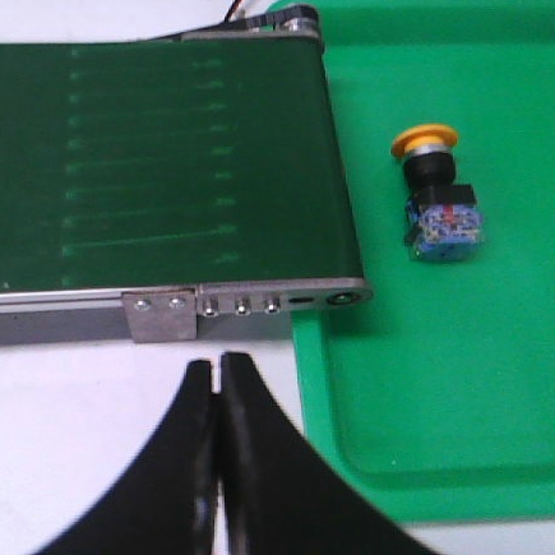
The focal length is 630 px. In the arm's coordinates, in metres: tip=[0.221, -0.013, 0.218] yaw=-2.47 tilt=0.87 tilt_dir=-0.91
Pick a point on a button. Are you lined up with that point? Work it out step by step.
Button: at (434, 192)
Where the gripper would land if lowered vertically: (227, 518)
Gap right in the image ~ 0.119 m
Gap up in the image ~ 0.161 m
Image right, in the arm's axes = (cos(yaw), sin(yaw)) = (cos(-2.47), sin(-2.47)) = (-0.783, -0.622)
Image up, in the arm's axes = (-sin(yaw), cos(yaw)) = (0.622, -0.783)
Move = gap right * image right + gap up * image up = 0.119 * (-0.783, -0.622) + 0.161 * (0.622, -0.783) = (0.007, -0.200) m
New position = tip + move = (0.221, -0.013) + (0.007, -0.200) = (0.228, -0.213) m
Length of the move = sqrt(0.007**2 + (-0.200)**2) = 0.200 m
Lined up (within 0.02 m)? 0.200 >= 0.02, so no
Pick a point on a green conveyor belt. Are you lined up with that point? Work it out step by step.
Green conveyor belt: at (65, 171)
Where the gripper would land if lowered vertically: (227, 518)
Gap right in the image ~ -0.075 m
Gap up in the image ~ 0.148 m
Image right, in the arm's axes = (cos(yaw), sin(yaw)) = (cos(-2.47), sin(-2.47)) = (-0.783, -0.622)
Image up, in the arm's axes = (-sin(yaw), cos(yaw)) = (0.622, -0.783)
Move = gap right * image right + gap up * image up = -0.075 * (-0.783, -0.622) + 0.148 * (0.622, -0.783) = (0.151, -0.069) m
New position = tip + move = (0.221, -0.013) + (0.151, -0.069) = (0.372, -0.082) m
Length of the move = sqrt(0.151**2 + (-0.069)**2) = 0.166 m
Lined up (within 0.02 m)? 0.166 >= 0.02, so no
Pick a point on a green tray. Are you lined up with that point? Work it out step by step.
Green tray: at (526, 365)
Where the gripper would land if lowered vertically: (227, 518)
Gap right in the image ~ 0.160 m
Gap up in the image ~ 0.072 m
Image right, in the arm's axes = (cos(yaw), sin(yaw)) = (cos(-2.47), sin(-2.47)) = (-0.783, -0.622)
Image up, in the arm's axes = (-sin(yaw), cos(yaw)) = (0.622, -0.783)
Move = gap right * image right + gap up * image up = 0.160 * (-0.783, -0.622) + 0.072 * (0.622, -0.783) = (-0.080, -0.156) m
New position = tip + move = (0.221, -0.013) + (-0.080, -0.156) = (0.141, -0.169) m
Length of the move = sqrt((-0.080)**2 + (-0.156)**2) = 0.175 m
Lined up (within 0.02 m)? 0.175 >= 0.02, so no
